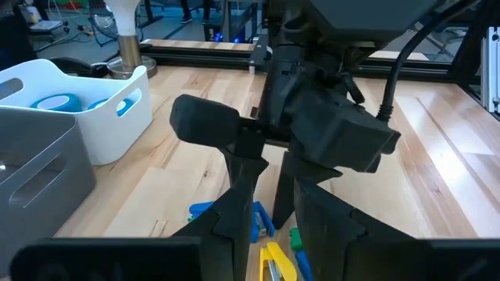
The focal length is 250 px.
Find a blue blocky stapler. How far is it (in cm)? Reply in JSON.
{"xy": [262, 227], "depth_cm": 23.9}
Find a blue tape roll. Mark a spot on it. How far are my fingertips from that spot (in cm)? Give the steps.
Where the fingertips would meet: at (275, 187), depth ≈ 11.0 cm
Blue tape roll: at (65, 102), depth ≈ 38.0 cm
Forward = object depth - fingertip depth = 38.0 - 11.0 = 27.0 cm
Right of the fingertips ≈ -29.3 cm
Down from the fingertips ≈ -8.0 cm
Total distance = √(forward² + right² + down²) = √(27.0² + (-29.3)² + (-8.0)²) = 40.6 cm
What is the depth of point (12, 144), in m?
0.302
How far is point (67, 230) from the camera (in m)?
0.240
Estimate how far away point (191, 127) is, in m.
0.159
